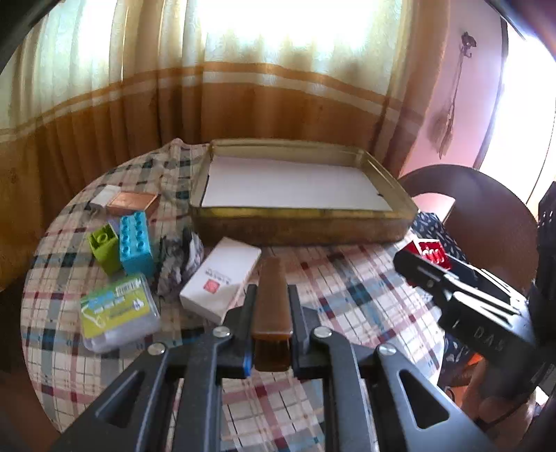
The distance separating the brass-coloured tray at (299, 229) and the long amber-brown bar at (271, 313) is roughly 15.0 centimeters.
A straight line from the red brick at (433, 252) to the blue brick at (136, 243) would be 25.9 centimeters long.
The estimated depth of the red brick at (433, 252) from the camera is 13.6 centimeters.
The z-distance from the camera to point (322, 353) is 6.5 centimeters.
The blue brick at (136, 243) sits 17.1 centimeters from the camera.
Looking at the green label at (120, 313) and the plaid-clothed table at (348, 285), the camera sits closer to the green label.
